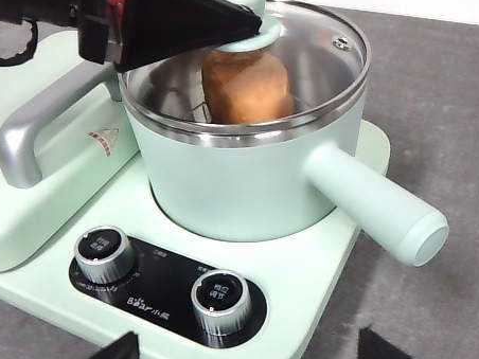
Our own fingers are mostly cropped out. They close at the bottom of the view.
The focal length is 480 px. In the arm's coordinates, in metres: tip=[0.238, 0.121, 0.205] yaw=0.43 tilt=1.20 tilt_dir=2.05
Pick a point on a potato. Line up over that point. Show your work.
Potato: at (245, 85)
Where the gripper would land: below the picture
Gap right in the picture ≈ -0.005 m
Gap up in the picture ≈ 0.211 m
Picture right, in the arm's axes = (cos(yaw), sin(yaw)) = (cos(0.43), sin(0.43)) = (0.909, 0.417)
Picture up, in the arm's axes = (-sin(yaw), cos(yaw)) = (-0.417, 0.909)
Move = gap right * picture right + gap up * picture up = -0.005 * (0.909, 0.417) + 0.211 * (-0.417, 0.909) = (-0.093, 0.190) m
Target = tip + move = (0.238, 0.121) + (-0.093, 0.190) = (0.145, 0.311) m
Length of the move = sqrt((-0.093)^2 + 0.190^2) = 0.212 m
Lined up before the move (within 0.02 m)? 0.212 >= 0.02, so no
